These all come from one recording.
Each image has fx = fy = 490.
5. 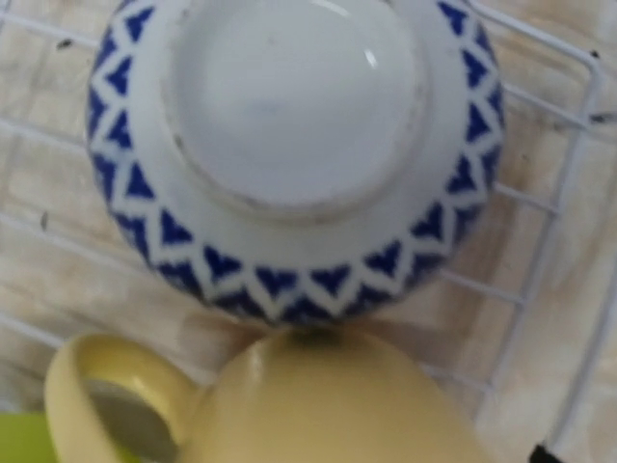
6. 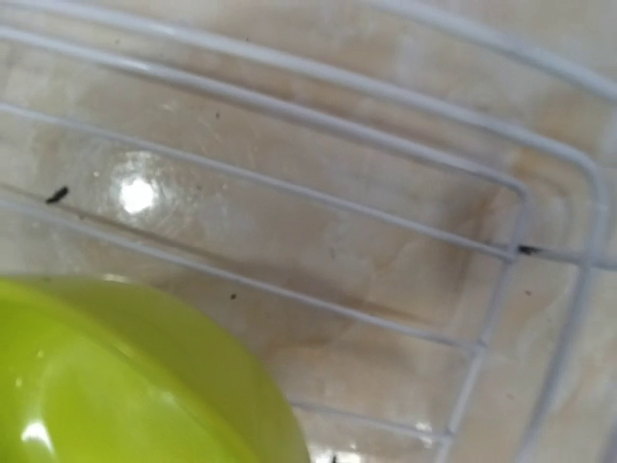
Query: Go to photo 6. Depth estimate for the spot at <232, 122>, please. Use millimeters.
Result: 161 millimetres
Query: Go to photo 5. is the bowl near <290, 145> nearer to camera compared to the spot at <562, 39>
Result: Yes
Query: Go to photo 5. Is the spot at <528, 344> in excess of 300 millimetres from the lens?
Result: No
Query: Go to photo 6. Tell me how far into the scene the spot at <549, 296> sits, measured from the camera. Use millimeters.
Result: 164 millimetres
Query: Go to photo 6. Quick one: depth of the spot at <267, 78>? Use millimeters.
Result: 160 millimetres
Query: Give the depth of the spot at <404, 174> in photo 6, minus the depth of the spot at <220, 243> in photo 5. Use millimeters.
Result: 65 millimetres
